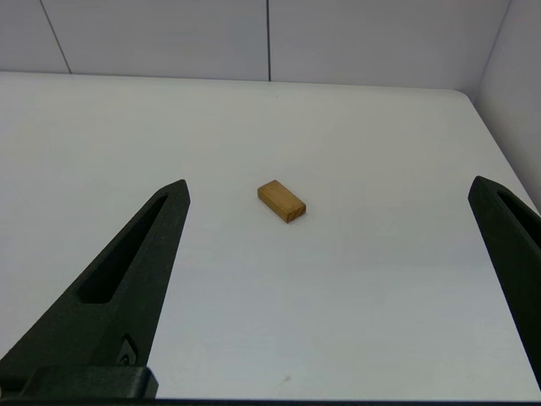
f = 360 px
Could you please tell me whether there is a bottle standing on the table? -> No, there isn't.
Using depth, how far is the rectangular block near 281,201 from pixel 255,237? -> 5.2 cm
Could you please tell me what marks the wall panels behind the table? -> Thin dark seam lines
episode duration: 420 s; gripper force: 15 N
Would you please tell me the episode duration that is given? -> 420 s
depth of pixel 127,160 -> 53.3 cm
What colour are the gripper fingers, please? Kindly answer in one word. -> Black
Does the rectangular block near 281,201 sit beyond the 25 cm mark from the camera? (yes/no) -> yes
